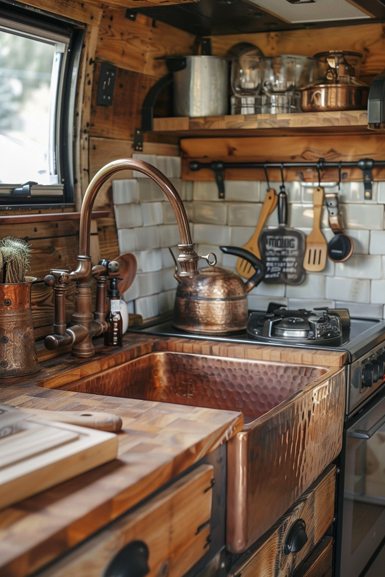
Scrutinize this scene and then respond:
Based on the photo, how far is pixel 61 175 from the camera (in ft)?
7.13

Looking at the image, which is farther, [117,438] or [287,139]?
[287,139]

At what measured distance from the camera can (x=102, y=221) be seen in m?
2.36

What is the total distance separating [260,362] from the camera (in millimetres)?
2100

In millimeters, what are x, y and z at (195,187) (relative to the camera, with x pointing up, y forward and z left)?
(441, 2975, -12)

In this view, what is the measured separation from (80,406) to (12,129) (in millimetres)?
953

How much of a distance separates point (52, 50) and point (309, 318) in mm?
1194

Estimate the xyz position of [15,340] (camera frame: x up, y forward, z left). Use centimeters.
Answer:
(-13, 164, 43)

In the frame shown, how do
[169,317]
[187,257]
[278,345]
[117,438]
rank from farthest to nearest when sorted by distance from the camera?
[169,317] → [278,345] → [187,257] → [117,438]

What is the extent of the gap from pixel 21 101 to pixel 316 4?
39.2 inches

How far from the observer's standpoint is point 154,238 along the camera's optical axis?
2688 millimetres

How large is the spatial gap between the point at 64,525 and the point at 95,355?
1103 millimetres

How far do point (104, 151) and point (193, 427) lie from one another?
133cm

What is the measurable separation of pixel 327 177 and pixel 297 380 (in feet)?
3.38

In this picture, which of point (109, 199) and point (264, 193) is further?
point (264, 193)

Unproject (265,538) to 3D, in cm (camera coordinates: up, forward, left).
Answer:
(-57, 156, -17)

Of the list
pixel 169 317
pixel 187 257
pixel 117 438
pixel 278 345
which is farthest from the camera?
pixel 169 317

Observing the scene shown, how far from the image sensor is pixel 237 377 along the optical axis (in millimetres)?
2135

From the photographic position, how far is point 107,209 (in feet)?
7.86

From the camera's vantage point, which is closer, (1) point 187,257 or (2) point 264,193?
(1) point 187,257

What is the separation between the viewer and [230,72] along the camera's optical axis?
2752 mm

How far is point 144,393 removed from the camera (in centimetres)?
213

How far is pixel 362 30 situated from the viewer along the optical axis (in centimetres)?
260
